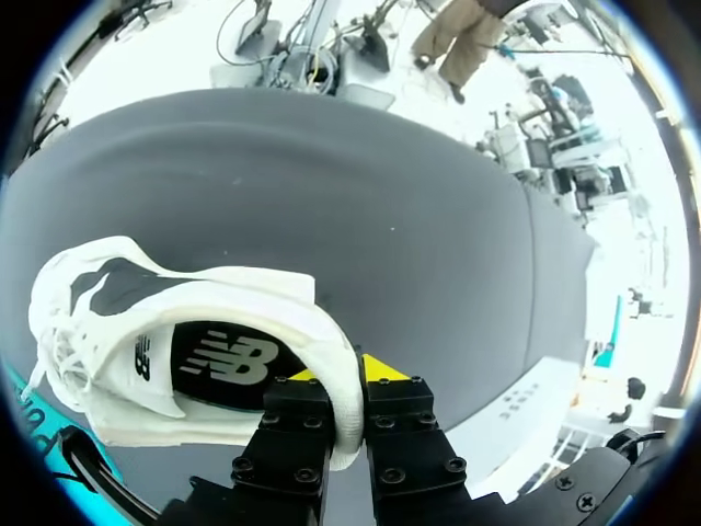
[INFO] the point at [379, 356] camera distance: 0.207 meters
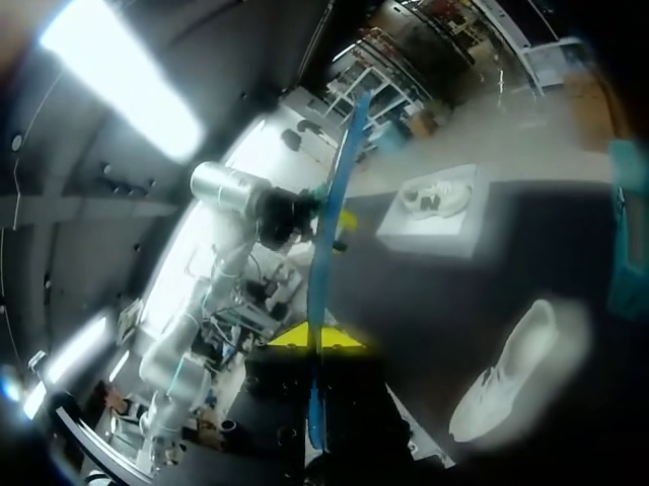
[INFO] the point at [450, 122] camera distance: 2.377 meters
